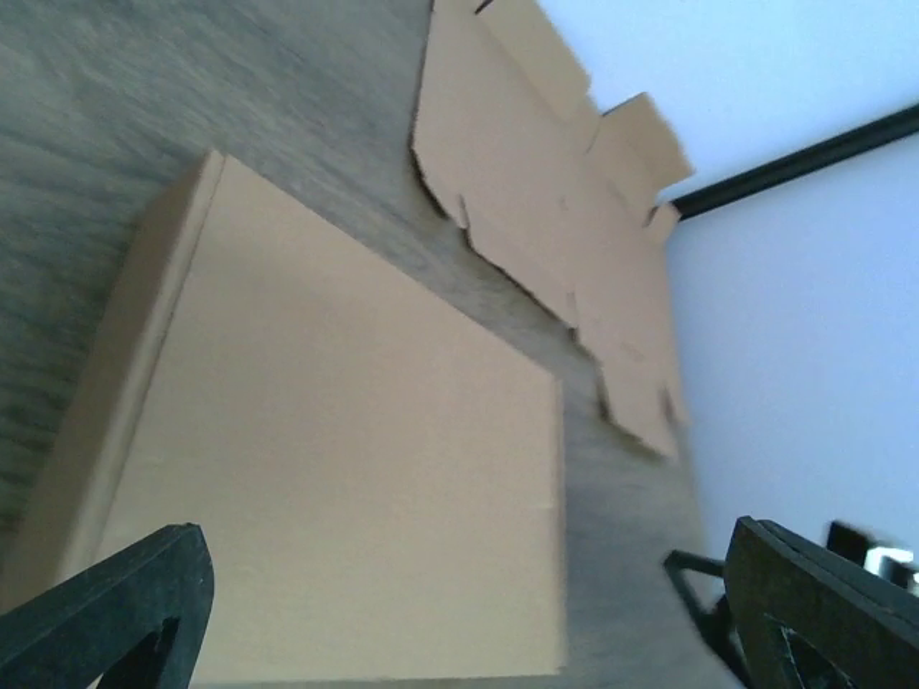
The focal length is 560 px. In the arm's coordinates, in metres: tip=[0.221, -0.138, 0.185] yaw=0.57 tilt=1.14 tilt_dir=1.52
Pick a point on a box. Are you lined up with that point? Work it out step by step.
Box: at (282, 395)
Spot straight below the gripper: (72, 572)
Offset right in the image ≈ 0.035 m
Offset up in the image ≈ 0.062 m
Image right, in the arm's axes = (cos(yaw), sin(yaw)) = (cos(0.57), sin(0.57)) = (0.842, 0.540)
Image up, in the arm's axes = (-sin(yaw), cos(yaw)) = (-0.540, 0.842)
Move = offset right × image right + offset up × image up = 0.035 × (0.842, 0.540) + 0.062 × (-0.540, 0.842) = (-0.004, 0.071) m
Goal = tip + move = (0.221, -0.138) + (-0.004, 0.071) = (0.217, -0.067) m
Distance to move = √((-0.004)² + 0.071²) = 0.071 m
Lined up (within 0.02 m)? 0.071 ≥ 0.02, so no
